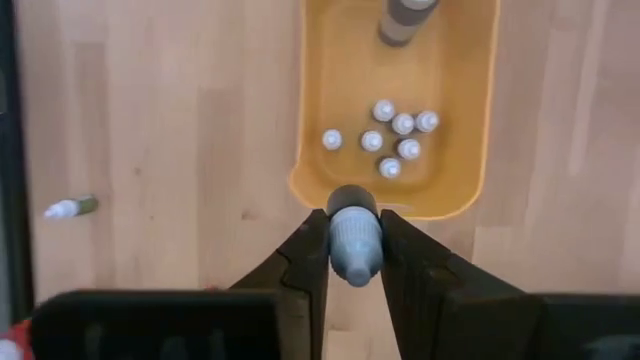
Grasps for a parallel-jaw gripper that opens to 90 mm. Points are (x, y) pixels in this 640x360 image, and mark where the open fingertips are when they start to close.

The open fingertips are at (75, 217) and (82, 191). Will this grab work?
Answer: Yes

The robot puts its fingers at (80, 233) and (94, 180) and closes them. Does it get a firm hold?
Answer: Yes

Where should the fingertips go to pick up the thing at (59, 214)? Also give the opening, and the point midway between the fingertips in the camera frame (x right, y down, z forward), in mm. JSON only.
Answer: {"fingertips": [[76, 187], [87, 223]], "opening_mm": 39, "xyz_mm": [-242, 27, 327]}

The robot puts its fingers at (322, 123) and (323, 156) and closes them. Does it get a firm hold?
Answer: No

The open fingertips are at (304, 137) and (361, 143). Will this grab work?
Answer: No

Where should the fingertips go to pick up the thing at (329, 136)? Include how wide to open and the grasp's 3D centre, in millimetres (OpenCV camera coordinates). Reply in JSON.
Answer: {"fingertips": [[329, 117], [336, 161]], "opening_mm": 42, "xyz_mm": [13, -38, 306]}

